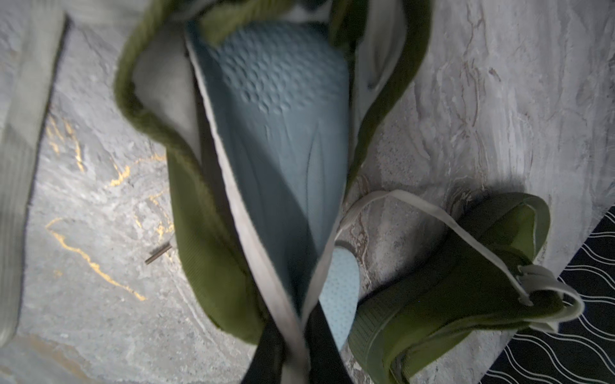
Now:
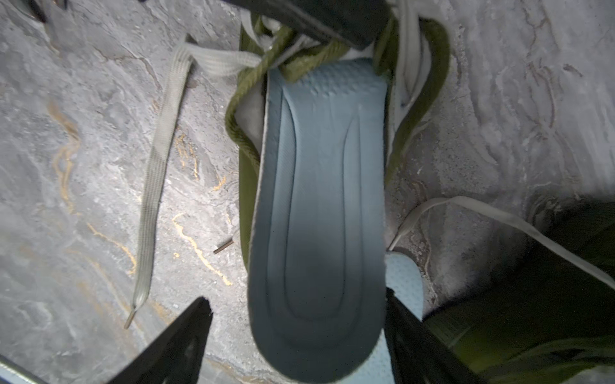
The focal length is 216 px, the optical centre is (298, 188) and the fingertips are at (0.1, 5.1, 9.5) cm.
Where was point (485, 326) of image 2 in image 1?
[409, 309]
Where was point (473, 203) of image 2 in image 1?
[408, 196]
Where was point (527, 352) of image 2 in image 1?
[440, 330]
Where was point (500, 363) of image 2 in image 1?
[420, 340]
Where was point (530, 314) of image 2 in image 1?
[444, 295]
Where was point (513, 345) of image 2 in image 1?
[429, 325]
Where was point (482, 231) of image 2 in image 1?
[412, 221]
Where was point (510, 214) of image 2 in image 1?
[435, 206]
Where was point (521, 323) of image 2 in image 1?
[437, 304]
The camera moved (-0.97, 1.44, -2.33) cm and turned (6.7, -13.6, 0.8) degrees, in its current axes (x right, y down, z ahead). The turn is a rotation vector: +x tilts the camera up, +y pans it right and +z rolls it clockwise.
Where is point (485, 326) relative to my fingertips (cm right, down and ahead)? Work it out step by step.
Same point in image 1: (409, 309)
Lens distortion: small
With the camera's turn undone = (409, 309) rotated by (-6.7, 13.6, -0.8) degrees = (502, 370)
Disparity in y = 370 − 326 = 44 px
Pixels from centre = 370 − 188 = 182 px
Depth = (focal length × move down − pixels from centre × move ahead) ÷ disparity = (216 × 1.44 − 182 × (-2.33)) ÷ 44 = (311.04 − (-424.06)) ÷ 44 = 735.1 ÷ 44 = 16.7 cm
Right of the camera ≈ 14.6 cm
Down from the camera ≈ 10.1 cm
From the fingertips = (right, down, depth) − fingertips = (14.6, 10.1, 16.7) − (0.1, 5.1, 9.5) = (14.5, 5.0, 7.2) cm
If I closed now, would that point be between the fingertips? no
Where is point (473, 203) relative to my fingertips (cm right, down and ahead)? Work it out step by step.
Same point in image 1: (408, 196)
Lens distortion: small
With the camera's turn undone = (408, 196) rotated by (-6.7, 13.6, -0.8) degrees = (485, 223)
Disparity in y = 223 − 203 = 20 px
Pixels from centre = 223 − 188 = 35 px
Depth = (focal length × move down − pixels from centre × move ahead) ÷ disparity = (216 × 1.44 − 35 × (-2.33)) ÷ 20 = (311.04 − (-81.55)) ÷ 20 = 392.59 ÷ 20 = 19.6 cm
Right of the camera ≈ 16.1 cm
Down from the camera ≈ 1.3 cm
From the fingertips = (right, down, depth) − fingertips = (16.1, 1.3, 19.6) − (0.1, 5.1, 9.5) = (16.0, -3.8, 10.1) cm
If I closed now, would that point be between the fingertips? no
